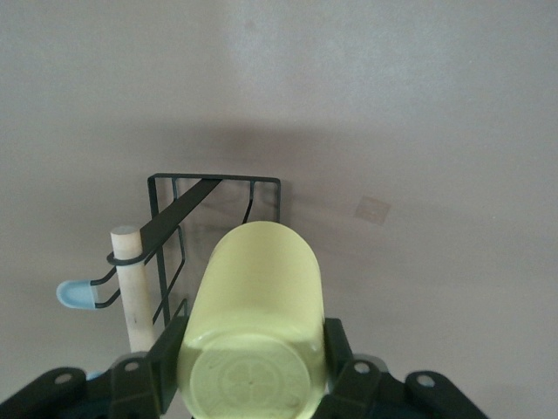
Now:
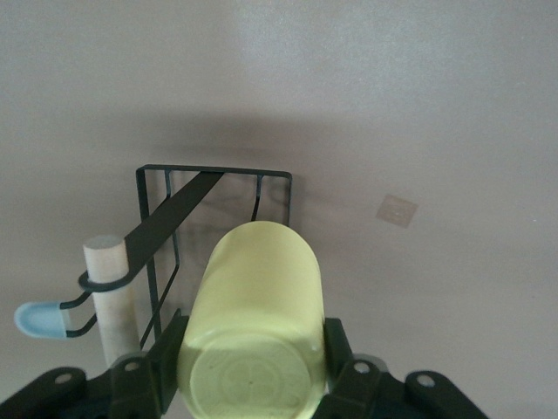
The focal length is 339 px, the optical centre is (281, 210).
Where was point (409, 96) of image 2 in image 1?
[377, 112]
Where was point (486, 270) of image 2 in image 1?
[454, 262]
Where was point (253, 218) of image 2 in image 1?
[245, 218]
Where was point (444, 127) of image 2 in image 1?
[409, 137]
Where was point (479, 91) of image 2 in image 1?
[437, 106]
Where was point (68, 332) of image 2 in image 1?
[96, 304]
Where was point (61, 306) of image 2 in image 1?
[91, 283]
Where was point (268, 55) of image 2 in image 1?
[256, 80]
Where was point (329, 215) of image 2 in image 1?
[313, 214]
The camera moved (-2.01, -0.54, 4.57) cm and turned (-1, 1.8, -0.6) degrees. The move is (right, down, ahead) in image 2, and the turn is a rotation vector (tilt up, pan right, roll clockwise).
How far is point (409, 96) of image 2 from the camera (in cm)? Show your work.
In image 1: (377, 112)
Lens distortion: small
Corrected for the turn = (377, 112) rotated by (1, -1.8, 0.6) degrees = (367, 107)
Shift in x = 367 - 409 = -42 px
Pixels from centre = 367 - 281 = 86 px
Depth = (focal length · move right - pixels from centre · move ahead) / shift = (339 · (-2.01) - 86 · 4.57) / (-42) = (-681.39 - 393.02) / (-42) = -1074.41 / (-42) = 25.6 cm
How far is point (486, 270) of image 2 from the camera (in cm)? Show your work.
In image 1: (454, 262)
Lens distortion: small
Corrected for the turn = (454, 262) rotated by (1, -1.8, 0.6) degrees = (440, 257)
Shift in x = 440 - 486 = -46 px
Pixels from centre = 440 - 281 = 159 px
Depth = (focal length · move right - pixels from centre · move ahead) / shift = (339 · (-2.01) - 159 · 4.57) / (-46) = (-681.39 - 726.63) / (-46) = -1408.02 / (-46) = 30.6 cm
